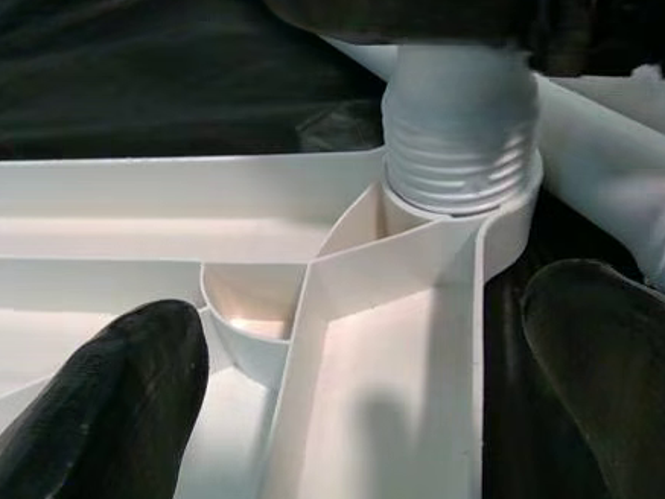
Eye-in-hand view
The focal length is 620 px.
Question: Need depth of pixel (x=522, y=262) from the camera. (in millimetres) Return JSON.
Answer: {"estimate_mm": 215}

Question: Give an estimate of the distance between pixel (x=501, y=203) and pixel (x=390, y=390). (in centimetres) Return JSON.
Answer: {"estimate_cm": 6.9}

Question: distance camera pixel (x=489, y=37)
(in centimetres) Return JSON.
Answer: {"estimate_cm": 14.6}

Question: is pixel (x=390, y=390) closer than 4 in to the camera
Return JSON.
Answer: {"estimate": false}

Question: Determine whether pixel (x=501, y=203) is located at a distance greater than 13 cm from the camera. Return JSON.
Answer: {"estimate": true}

